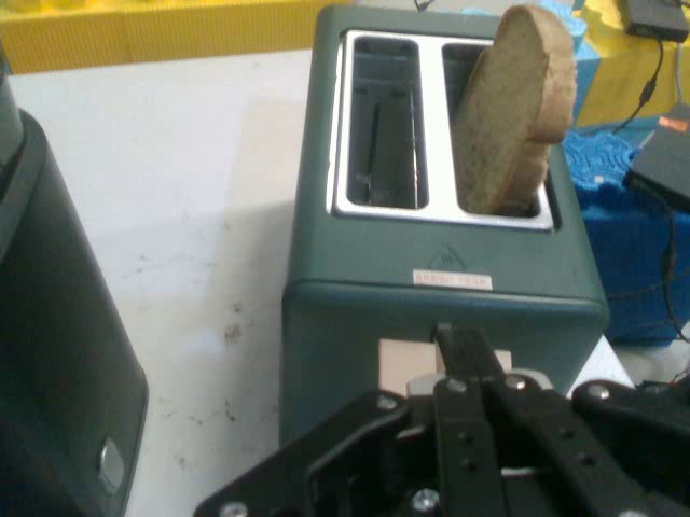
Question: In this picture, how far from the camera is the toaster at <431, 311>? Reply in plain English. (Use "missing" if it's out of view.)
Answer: Roughly 25.0 centimetres from the viewpoint.

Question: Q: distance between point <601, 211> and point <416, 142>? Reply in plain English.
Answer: Straight line: 62.4 centimetres.

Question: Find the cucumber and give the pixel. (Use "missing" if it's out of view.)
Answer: missing

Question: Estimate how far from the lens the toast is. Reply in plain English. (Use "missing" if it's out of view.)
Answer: It's about 29.7 centimetres away.

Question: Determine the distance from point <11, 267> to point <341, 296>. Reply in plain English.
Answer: Just about 11.3 centimetres.

